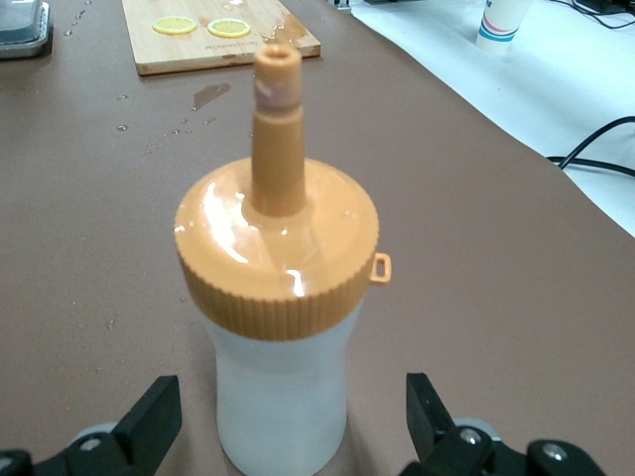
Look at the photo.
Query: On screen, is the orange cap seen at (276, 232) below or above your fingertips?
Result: above
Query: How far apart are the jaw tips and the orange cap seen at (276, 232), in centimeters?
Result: approx 9.5cm
